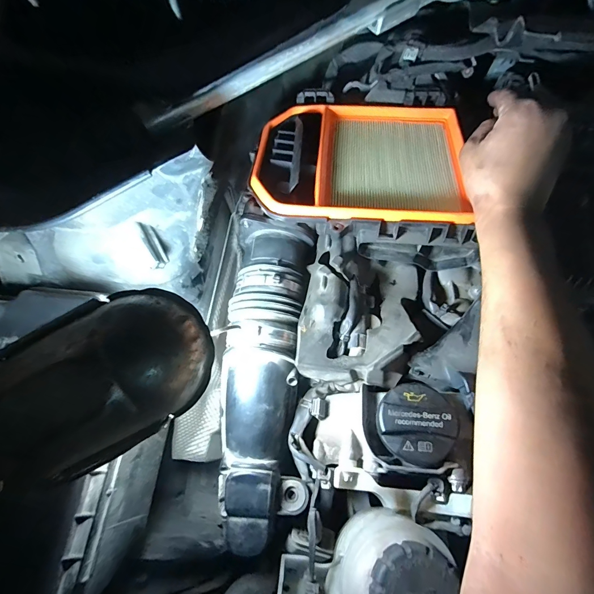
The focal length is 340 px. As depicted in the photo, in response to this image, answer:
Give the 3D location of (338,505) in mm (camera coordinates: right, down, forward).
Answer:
(44, 221, 357)

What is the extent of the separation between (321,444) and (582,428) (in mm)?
204

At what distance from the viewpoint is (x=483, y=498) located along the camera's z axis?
202mm

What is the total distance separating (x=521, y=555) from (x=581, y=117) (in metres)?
0.43

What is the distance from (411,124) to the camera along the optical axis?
41.6cm

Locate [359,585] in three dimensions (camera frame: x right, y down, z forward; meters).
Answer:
(0.048, 0.224, 0.262)

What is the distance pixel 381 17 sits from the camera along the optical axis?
1.124 ft

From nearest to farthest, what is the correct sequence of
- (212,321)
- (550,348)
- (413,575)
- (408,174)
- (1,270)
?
(550,348)
(413,575)
(1,270)
(408,174)
(212,321)

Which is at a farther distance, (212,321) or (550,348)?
(212,321)

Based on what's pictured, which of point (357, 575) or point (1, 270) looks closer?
point (357, 575)

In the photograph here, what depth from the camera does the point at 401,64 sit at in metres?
0.41

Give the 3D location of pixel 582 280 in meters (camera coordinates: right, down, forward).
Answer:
(0.253, -0.014, 0.299)

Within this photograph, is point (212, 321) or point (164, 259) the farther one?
point (212, 321)

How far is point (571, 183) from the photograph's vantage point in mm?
332

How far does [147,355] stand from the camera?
0.618ft

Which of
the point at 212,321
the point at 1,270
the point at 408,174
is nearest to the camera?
the point at 1,270

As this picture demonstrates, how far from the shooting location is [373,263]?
0.37 m

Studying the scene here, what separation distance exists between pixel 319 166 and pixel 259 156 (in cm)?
7.1

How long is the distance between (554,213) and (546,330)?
0.17 meters

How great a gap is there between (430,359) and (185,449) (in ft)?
1.14

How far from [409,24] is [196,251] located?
424 millimetres

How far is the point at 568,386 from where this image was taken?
0.642 ft

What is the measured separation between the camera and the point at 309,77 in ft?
1.59
